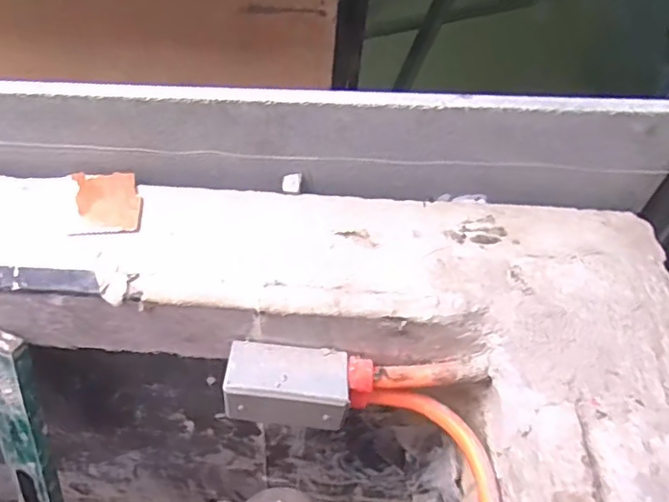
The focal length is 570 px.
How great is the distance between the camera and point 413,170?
614mm

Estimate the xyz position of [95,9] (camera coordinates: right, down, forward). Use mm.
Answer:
(-309, -313, 718)

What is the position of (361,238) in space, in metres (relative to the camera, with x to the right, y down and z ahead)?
(0.026, -0.012, 0.569)

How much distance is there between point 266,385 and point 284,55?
0.430 metres

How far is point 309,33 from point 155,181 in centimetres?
27.7

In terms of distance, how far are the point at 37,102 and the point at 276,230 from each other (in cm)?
26.4

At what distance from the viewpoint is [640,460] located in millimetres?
452

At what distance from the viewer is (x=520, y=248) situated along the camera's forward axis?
0.576 metres

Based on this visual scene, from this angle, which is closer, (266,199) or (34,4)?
(266,199)

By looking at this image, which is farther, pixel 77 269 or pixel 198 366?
pixel 198 366

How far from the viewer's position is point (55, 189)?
0.588m

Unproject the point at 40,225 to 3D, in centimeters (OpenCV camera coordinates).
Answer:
(-29.6, -2.6, 55.1)

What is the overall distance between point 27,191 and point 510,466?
0.551 metres

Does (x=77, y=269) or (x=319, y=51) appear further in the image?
(x=319, y=51)

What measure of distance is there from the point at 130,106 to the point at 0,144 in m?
0.158

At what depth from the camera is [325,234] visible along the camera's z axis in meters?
0.567

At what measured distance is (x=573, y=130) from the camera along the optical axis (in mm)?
556

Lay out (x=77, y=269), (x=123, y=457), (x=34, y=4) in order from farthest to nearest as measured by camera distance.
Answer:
(x=123, y=457)
(x=34, y=4)
(x=77, y=269)

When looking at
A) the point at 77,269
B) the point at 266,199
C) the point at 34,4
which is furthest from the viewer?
the point at 34,4

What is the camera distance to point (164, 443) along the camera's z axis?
829 mm

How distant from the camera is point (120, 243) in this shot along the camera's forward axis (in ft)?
1.776

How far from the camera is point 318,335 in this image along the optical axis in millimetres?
548

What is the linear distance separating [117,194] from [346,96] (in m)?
0.255
